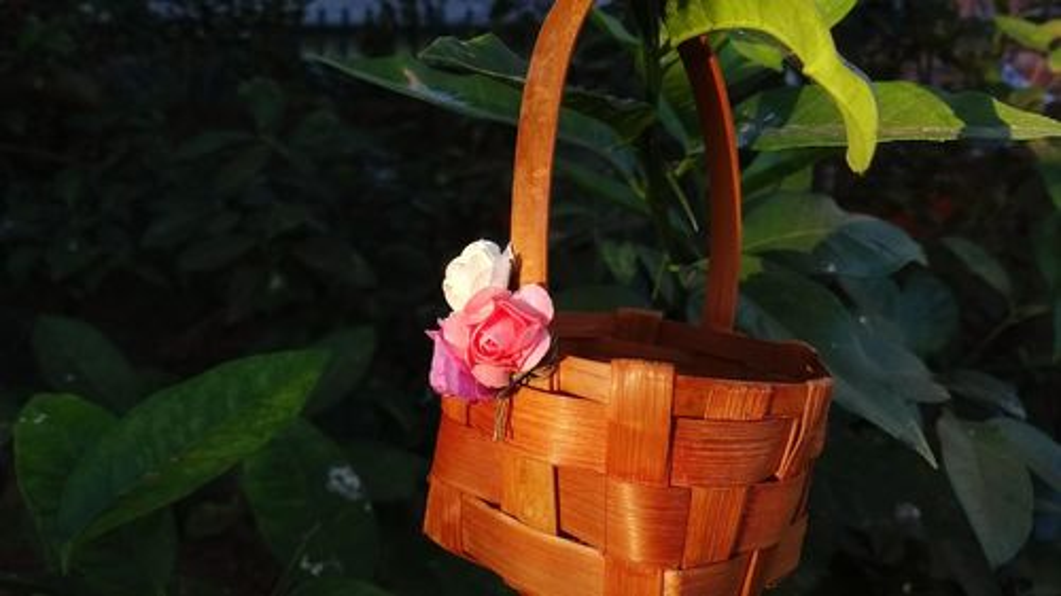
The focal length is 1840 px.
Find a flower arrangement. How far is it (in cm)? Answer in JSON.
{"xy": [489, 327], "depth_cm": 41.6}
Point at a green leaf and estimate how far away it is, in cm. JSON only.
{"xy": [478, 100], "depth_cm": 54.8}
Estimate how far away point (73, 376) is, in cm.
72.8
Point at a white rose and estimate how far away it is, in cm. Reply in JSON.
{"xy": [476, 272], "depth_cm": 42.4}
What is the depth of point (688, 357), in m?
0.502
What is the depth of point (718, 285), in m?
0.490
